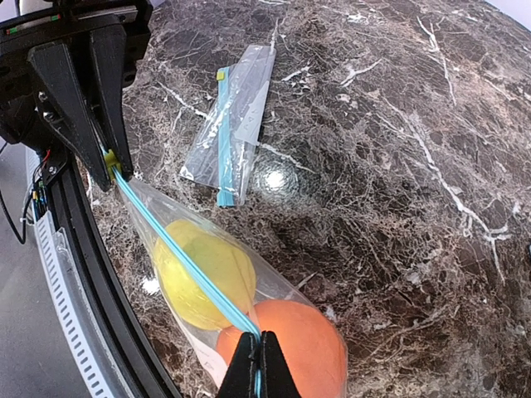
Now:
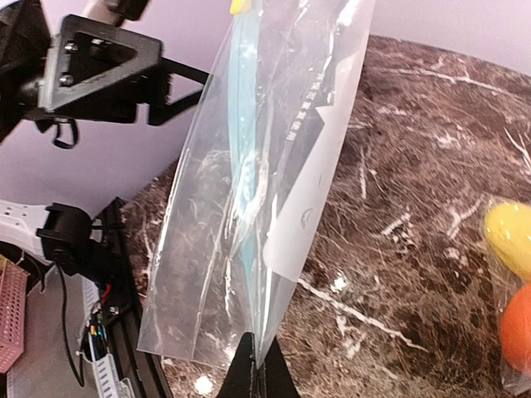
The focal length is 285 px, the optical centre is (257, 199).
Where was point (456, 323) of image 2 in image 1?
[342, 152]
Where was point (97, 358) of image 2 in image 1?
[38, 219]
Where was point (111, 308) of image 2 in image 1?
[50, 168]
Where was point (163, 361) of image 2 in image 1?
[92, 203]
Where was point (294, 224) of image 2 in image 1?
moved
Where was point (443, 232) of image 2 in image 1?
[337, 82]
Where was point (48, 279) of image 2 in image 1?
out of view
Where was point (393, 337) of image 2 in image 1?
[283, 159]
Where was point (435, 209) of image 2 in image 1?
[333, 65]
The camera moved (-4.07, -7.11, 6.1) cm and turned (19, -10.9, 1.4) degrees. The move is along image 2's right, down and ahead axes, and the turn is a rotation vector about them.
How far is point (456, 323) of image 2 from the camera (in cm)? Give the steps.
In image 1: (342, 152)
Lens distortion: too large to triangulate
Depth by eye ≈ 19.3 cm
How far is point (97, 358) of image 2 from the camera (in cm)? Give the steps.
In image 1: (38, 219)
Lens distortion: too large to triangulate
Depth by eye ≈ 33.9 cm
